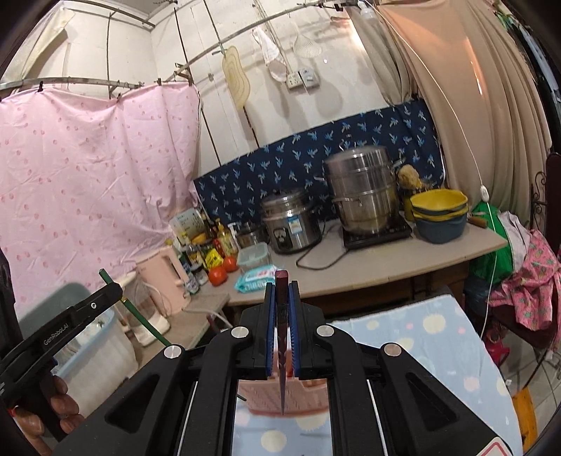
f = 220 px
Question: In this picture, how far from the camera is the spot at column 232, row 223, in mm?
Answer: Roughly 1321 mm.

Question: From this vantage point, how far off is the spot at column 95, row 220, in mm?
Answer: Roughly 626 mm.

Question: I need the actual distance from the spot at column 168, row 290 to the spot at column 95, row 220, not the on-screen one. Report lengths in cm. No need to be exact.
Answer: Roughly 43 cm.

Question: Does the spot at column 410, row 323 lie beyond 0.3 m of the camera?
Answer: Yes.

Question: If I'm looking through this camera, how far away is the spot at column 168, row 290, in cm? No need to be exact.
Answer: Roughly 72 cm.

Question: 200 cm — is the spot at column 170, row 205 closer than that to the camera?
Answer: Yes.

